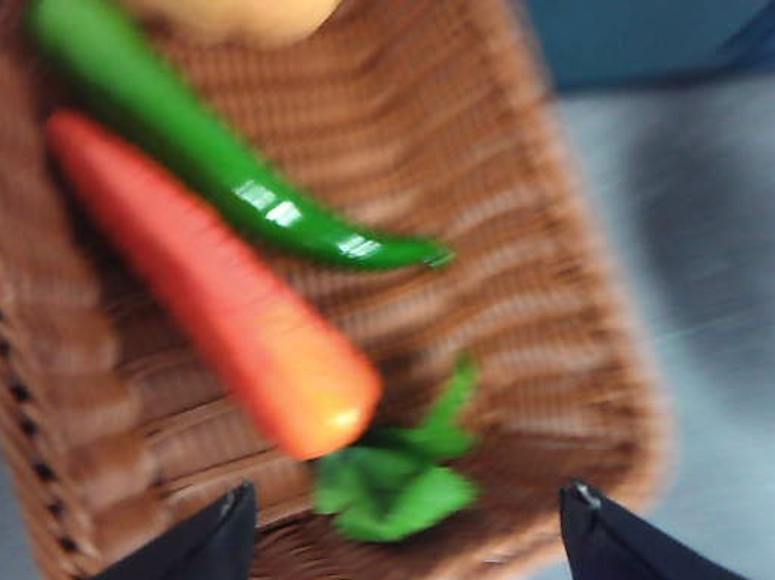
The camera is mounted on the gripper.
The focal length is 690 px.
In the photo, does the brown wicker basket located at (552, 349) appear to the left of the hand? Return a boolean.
false
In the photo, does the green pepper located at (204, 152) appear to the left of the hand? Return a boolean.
true
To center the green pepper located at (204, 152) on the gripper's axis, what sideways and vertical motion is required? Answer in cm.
The gripper should go 7 centimetres to the left and 6 centimetres up.
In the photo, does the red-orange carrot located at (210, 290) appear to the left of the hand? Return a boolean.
true
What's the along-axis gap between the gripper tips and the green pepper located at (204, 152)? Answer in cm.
13 centimetres ahead.
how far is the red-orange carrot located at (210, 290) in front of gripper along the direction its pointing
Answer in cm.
Approximately 10 centimetres.
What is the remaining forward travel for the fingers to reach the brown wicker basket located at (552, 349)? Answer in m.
Approx. 0.13 metres.
